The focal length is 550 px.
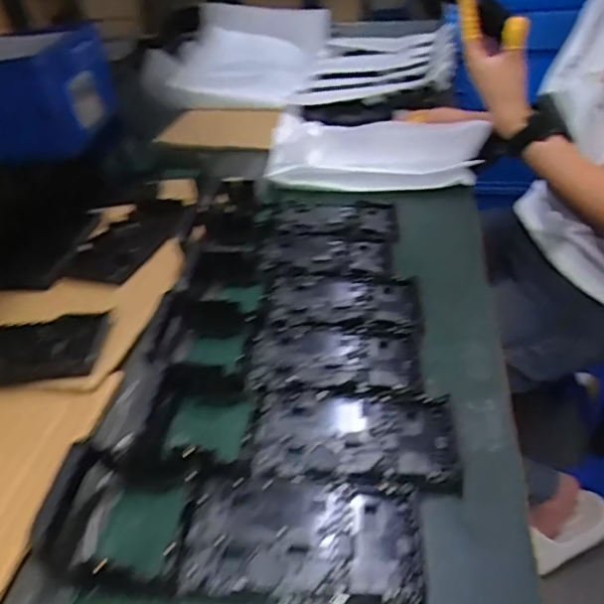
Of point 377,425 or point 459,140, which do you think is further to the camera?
point 459,140

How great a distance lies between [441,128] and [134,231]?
0.387 metres

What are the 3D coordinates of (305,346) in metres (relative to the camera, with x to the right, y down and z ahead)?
(0.003, 0.037, 0.467)

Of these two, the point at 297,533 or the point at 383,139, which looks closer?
the point at 297,533

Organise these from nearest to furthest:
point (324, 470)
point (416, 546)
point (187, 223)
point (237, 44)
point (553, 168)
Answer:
point (416, 546) < point (324, 470) < point (187, 223) < point (553, 168) < point (237, 44)

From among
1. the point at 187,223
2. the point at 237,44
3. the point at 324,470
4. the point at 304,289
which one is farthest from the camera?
the point at 237,44

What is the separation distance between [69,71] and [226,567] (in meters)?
0.778

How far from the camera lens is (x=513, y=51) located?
0.663 metres

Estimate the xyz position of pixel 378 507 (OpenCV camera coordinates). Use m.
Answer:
(0.048, 0.128, 0.346)

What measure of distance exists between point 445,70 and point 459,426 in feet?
2.790

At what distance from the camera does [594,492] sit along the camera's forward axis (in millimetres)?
1075

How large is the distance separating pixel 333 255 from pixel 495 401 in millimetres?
236

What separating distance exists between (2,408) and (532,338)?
696 mm

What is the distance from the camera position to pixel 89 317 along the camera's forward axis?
0.498 m

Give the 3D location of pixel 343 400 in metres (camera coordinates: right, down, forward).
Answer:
(0.031, 0.074, 0.417)

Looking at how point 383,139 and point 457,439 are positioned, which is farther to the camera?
point 383,139

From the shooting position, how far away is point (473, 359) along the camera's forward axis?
1.496 feet

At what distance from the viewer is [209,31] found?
116.2cm

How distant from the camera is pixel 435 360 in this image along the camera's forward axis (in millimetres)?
455

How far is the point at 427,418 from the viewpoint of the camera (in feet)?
1.324

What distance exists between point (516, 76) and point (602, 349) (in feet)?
1.383

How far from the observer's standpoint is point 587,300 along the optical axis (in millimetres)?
805

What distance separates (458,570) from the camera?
0.321 meters
